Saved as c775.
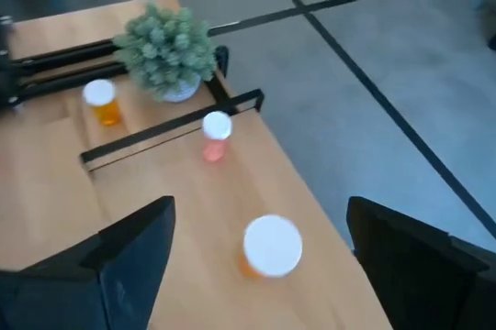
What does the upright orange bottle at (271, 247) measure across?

5 centimeters.

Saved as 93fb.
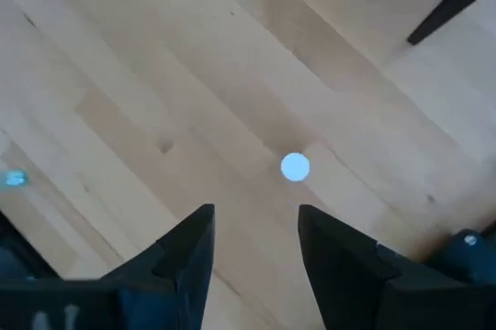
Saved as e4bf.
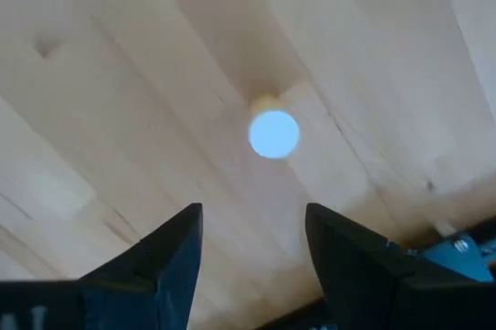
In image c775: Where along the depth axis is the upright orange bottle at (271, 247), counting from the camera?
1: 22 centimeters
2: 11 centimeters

1: 22 centimeters

